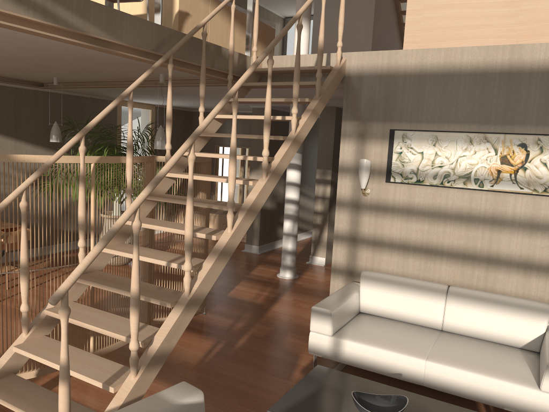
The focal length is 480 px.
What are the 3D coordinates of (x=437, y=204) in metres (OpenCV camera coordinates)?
(1.45, -0.02, 4.22)

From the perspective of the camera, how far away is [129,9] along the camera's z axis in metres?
5.80

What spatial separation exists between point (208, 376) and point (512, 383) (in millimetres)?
2133

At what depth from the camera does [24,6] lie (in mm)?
2844

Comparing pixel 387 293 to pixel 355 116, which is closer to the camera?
pixel 387 293

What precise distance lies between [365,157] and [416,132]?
0.53 m

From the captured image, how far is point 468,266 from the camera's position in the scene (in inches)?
163

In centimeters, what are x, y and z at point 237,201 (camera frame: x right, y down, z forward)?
(-72, -9, 926)

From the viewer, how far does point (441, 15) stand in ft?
14.0

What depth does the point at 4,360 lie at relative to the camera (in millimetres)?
2852

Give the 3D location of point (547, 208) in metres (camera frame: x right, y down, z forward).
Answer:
(2.19, 0.02, 3.81)

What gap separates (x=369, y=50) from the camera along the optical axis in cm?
807

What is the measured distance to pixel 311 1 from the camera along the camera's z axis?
12.4 feet

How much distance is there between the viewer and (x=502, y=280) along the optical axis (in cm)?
401

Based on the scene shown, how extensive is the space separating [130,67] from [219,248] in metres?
2.57

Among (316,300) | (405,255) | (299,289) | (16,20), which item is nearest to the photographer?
(16,20)

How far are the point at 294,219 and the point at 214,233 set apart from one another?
328 cm

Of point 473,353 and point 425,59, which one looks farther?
point 425,59

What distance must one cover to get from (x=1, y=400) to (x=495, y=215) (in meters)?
3.76

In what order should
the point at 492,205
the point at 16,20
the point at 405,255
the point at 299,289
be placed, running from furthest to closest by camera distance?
the point at 299,289 > the point at 405,255 > the point at 492,205 > the point at 16,20

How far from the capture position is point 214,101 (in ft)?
23.6

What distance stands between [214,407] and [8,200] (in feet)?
6.13

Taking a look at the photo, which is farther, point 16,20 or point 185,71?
point 185,71
